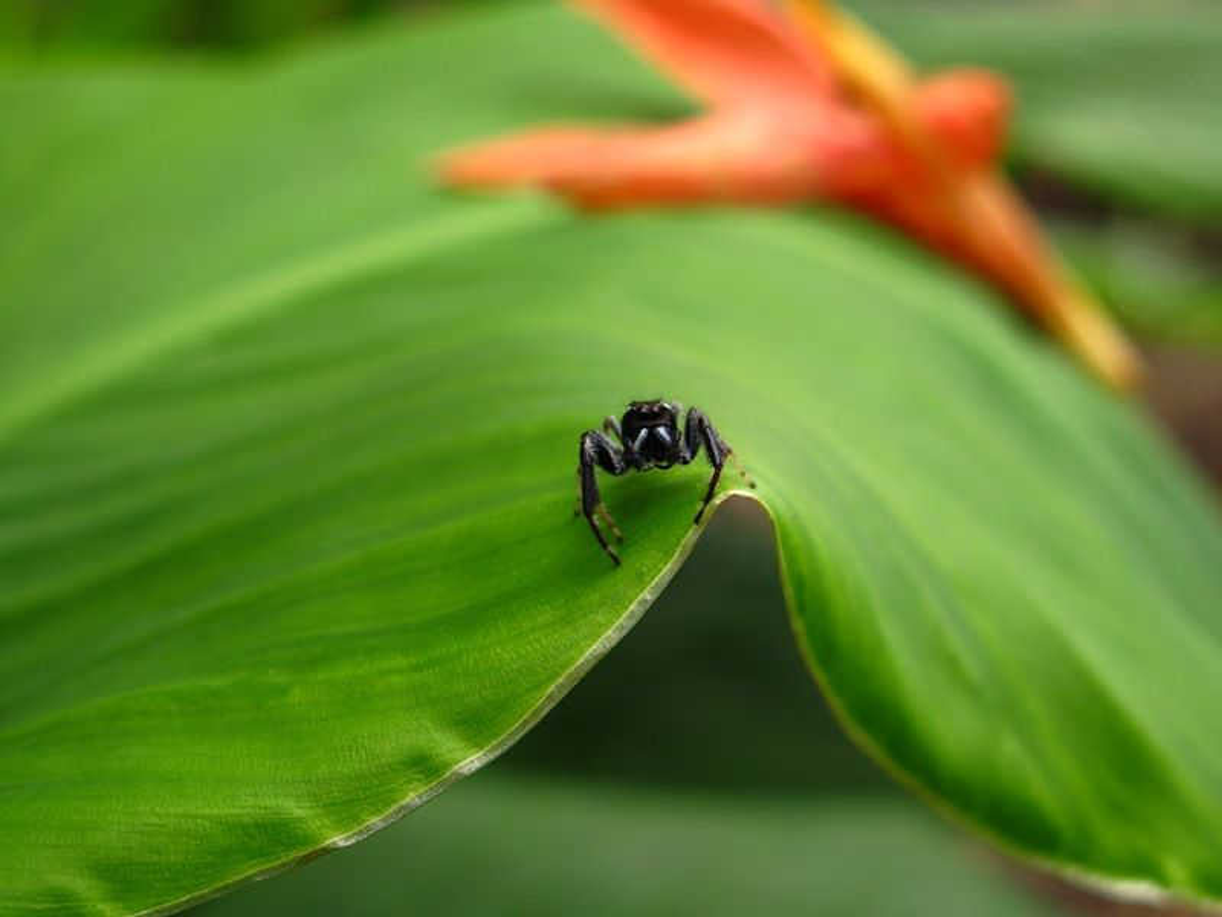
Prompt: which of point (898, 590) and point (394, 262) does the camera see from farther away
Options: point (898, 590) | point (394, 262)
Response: point (394, 262)

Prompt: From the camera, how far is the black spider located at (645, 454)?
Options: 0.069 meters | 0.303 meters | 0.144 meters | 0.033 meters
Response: 0.144 meters

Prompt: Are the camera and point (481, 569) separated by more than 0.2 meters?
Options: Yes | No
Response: No

